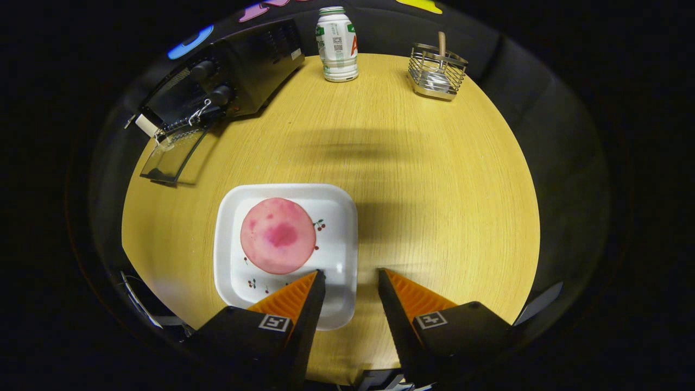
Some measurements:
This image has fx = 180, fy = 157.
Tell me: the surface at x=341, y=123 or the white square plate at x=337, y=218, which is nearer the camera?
the white square plate at x=337, y=218

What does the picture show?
A gripper reaches over a wooden table with a white dish holding a round pink item, along with a toaster oven, a can and a wire basket.

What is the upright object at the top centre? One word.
Can

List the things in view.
Table, white dish, round pink item, toaster oven, can, wire basket, gripper fingers

